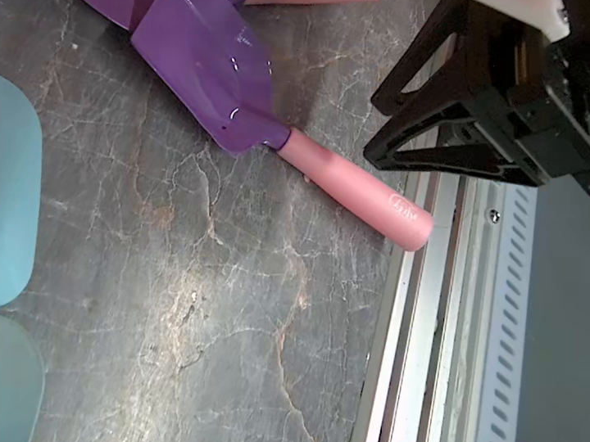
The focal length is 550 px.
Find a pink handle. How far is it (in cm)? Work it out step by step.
Position in the image: (371, 200)
Opposite edges: (285, 143), (427, 238)
Apparent size = √((427 - 285)² + (238 - 143)²) = 171 px
Physical size ≈ 10.0 cm
Depth = focal length · physical size / apparent size = 550 · 10.0 / 171 = 32.2 cm
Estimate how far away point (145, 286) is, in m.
0.255
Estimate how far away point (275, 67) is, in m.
0.334
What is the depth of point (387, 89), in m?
0.290
